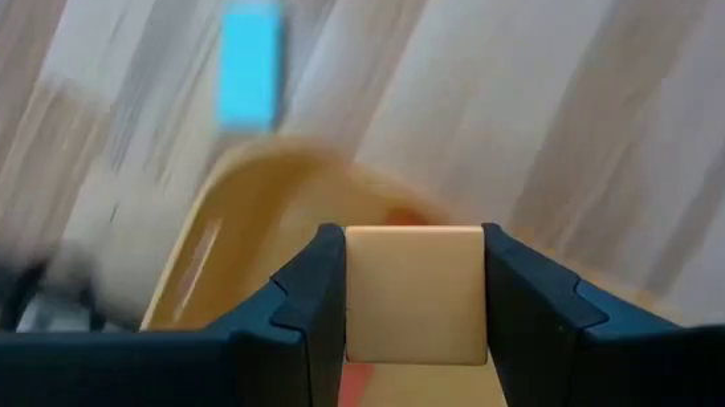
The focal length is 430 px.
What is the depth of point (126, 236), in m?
0.243
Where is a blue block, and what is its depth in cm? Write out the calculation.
Pixel: (249, 64)
Edges: (218, 62), (286, 67)
Size in pixels = sqrt((286 - 218)**2 + (67 - 62)**2) = 68 px
Physical size ~ 3.4 cm
Distance = focal length * physical size / size in pixels = 430 * 3.4 / 68 = 21.5 cm
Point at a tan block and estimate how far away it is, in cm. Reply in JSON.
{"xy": [416, 312], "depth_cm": 8.9}
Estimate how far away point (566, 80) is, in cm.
22.8
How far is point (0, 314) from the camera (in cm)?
23.3
